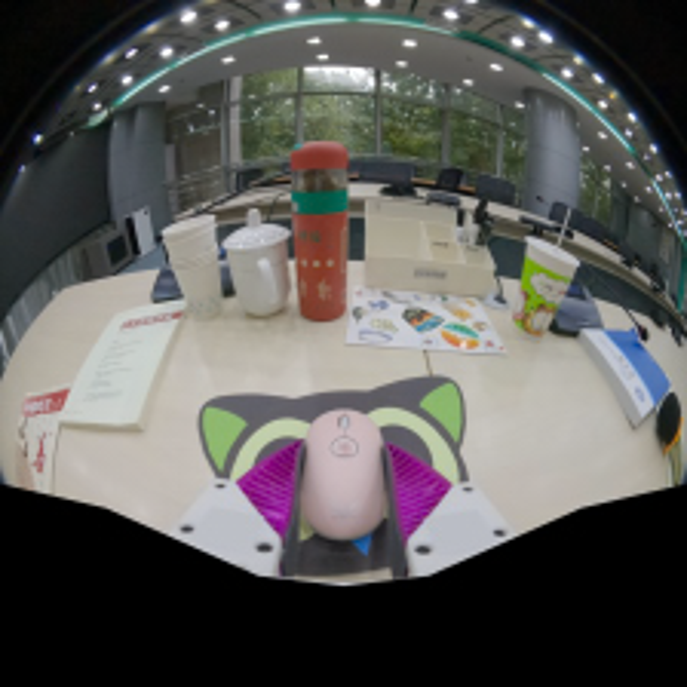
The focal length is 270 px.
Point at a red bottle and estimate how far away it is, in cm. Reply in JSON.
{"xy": [317, 167], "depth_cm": 23.3}
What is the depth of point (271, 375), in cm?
27.2
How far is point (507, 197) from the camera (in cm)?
217.0
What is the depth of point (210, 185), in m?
3.834
